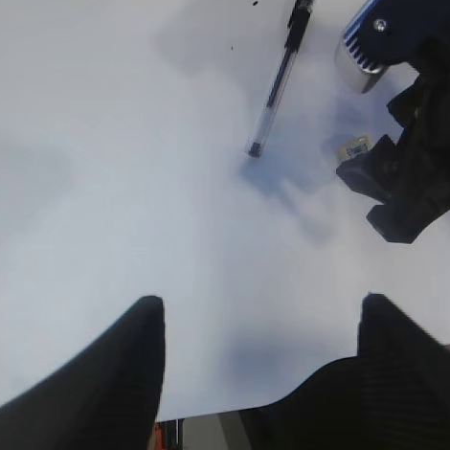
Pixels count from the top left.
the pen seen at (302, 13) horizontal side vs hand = right
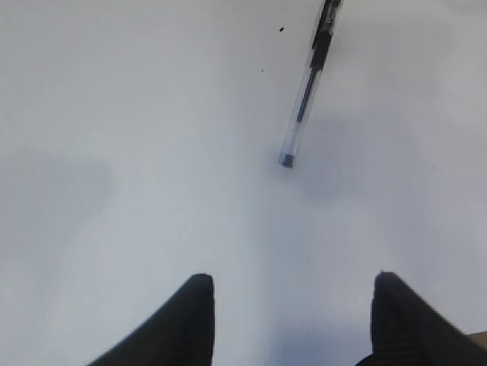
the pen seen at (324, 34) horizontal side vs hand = right
